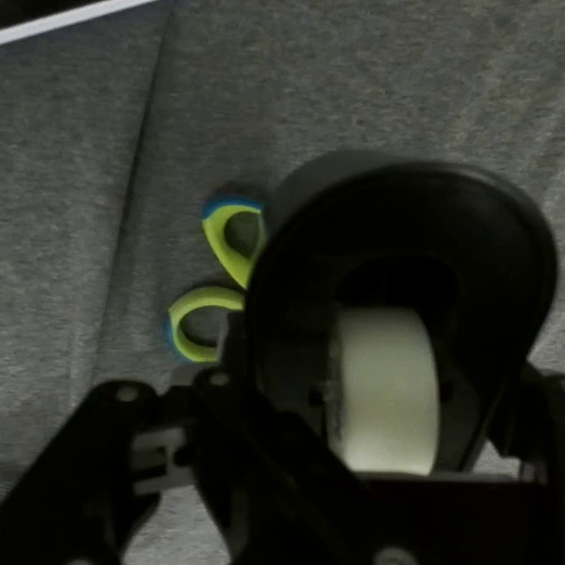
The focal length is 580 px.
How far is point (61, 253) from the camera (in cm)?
25.3
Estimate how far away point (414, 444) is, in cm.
12.7
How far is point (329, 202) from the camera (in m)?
0.113
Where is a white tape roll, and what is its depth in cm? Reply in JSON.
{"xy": [384, 385], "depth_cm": 12.6}
